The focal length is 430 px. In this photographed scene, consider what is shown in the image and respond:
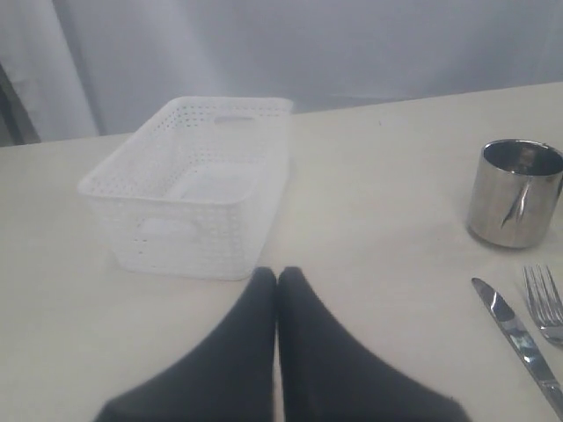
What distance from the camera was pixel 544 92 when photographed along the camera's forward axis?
680 mm

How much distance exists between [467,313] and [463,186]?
0.19 meters

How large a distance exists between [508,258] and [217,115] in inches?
13.82

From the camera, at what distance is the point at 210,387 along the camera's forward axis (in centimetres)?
6.0

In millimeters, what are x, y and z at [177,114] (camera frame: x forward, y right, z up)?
(533, -126, 94)

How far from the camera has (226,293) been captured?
0.38m

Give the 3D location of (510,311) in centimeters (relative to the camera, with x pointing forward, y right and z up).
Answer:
(32.9, 17.4, -9.0)

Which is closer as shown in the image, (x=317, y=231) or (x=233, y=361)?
(x=233, y=361)

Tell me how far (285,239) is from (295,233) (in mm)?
13

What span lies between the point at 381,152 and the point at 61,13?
549 mm

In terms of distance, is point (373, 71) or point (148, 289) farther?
point (373, 71)

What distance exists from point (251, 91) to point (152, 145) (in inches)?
13.64

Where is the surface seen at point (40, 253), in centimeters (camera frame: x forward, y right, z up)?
(44.7, -24.4, -6.4)

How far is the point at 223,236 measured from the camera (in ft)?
1.16

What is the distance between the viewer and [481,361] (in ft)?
0.98

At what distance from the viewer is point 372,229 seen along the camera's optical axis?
17.05 inches

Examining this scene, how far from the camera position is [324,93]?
800 millimetres

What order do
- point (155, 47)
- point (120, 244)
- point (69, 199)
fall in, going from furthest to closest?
1. point (155, 47)
2. point (69, 199)
3. point (120, 244)

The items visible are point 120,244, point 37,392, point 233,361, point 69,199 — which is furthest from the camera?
point 69,199

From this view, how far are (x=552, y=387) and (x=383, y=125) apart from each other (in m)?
0.42

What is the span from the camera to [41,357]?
0.34 metres

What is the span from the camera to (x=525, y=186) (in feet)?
1.15

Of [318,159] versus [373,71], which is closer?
[318,159]
